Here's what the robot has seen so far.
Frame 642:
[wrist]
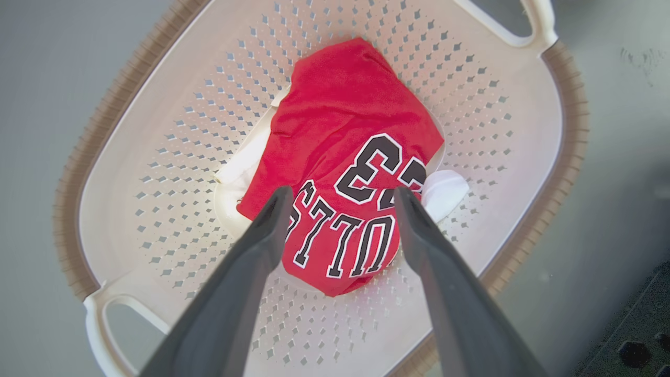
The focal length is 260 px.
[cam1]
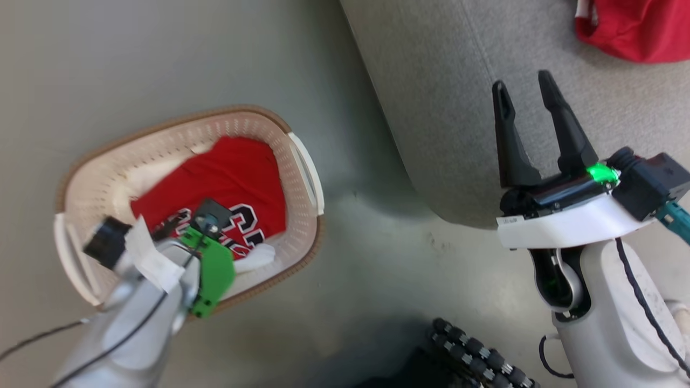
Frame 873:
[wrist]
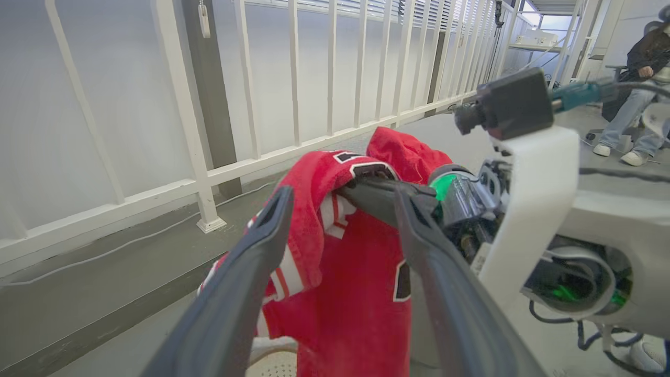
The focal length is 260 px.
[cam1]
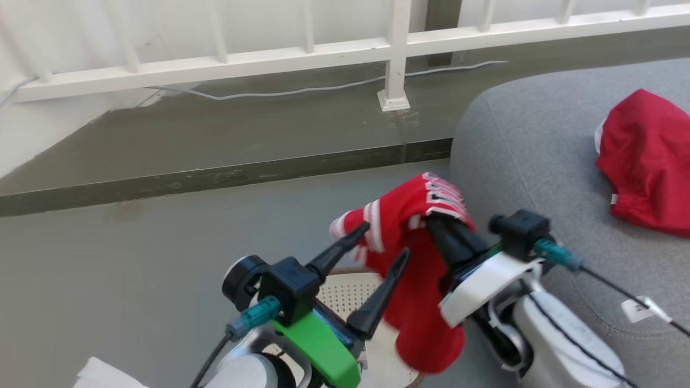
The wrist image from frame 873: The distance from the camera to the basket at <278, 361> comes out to 18 inches.
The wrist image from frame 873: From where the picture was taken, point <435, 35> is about 67 inches away.
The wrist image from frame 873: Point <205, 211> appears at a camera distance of 32 inches.
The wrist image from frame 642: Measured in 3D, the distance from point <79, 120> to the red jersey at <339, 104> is 12 inches.
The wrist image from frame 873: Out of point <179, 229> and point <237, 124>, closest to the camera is point <179, 229>.
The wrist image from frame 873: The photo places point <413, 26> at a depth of 59 inches.
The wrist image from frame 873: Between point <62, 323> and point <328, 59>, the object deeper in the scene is point <328, 59>.
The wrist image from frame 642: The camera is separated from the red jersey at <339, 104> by 10 inches.
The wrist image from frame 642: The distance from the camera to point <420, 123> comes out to 10 inches.
